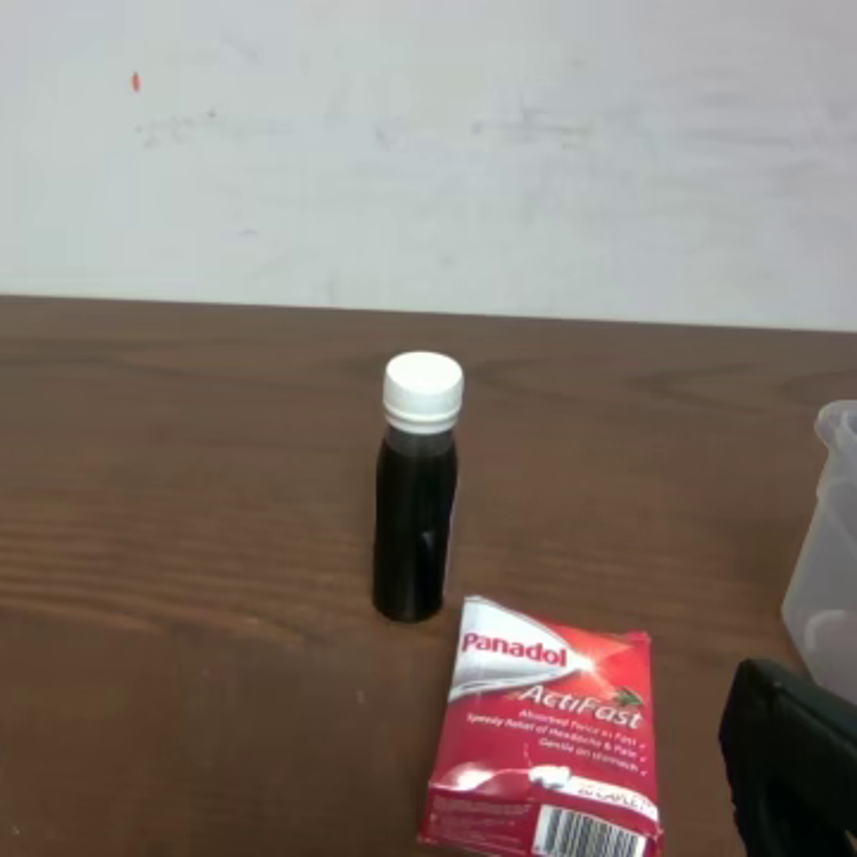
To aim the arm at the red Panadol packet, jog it 6.2 centimeters right and 12.5 centimeters down.
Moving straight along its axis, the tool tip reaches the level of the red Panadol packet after 9.1 centimeters.
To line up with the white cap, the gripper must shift right.
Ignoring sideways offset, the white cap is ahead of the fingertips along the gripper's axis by 19.4 centimeters.
